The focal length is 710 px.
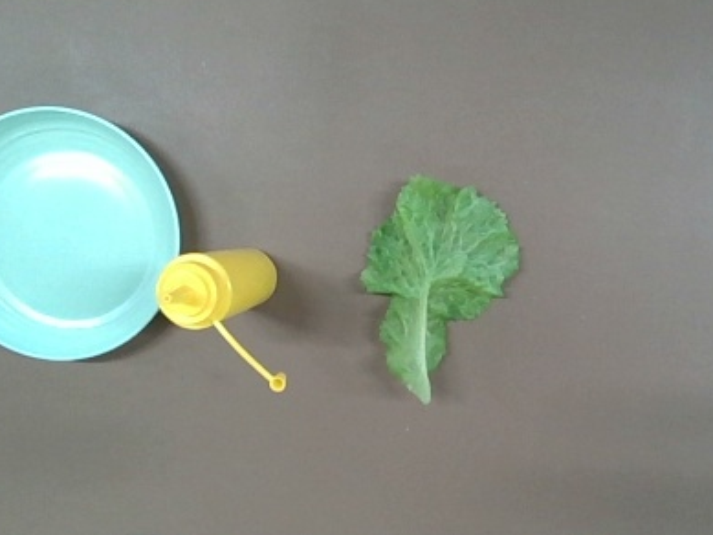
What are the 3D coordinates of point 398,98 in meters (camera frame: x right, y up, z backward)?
(0.034, 0.133, -0.566)

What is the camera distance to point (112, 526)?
2.020ft

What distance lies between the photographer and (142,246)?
23.12 inches

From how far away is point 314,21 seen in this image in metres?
0.569

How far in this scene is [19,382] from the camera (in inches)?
24.23

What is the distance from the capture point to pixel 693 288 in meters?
0.550

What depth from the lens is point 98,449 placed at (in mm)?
612

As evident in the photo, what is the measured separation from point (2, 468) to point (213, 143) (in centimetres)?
33.1

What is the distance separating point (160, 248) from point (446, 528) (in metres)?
0.330

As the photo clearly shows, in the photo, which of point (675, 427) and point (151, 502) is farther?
point (151, 502)

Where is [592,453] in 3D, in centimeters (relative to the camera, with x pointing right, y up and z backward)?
(19.6, -15.4, -56.7)

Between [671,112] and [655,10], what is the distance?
80 millimetres

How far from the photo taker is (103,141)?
579 mm

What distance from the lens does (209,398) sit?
1.965 feet

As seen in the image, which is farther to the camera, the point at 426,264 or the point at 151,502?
the point at 151,502

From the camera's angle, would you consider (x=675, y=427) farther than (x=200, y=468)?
No

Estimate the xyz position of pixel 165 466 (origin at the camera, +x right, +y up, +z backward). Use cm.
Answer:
(-16.0, -16.8, -60.7)

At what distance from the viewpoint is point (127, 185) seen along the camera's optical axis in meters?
0.585

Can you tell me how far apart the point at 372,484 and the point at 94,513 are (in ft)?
0.790

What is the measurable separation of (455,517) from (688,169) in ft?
1.124

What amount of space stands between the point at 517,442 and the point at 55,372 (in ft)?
1.279
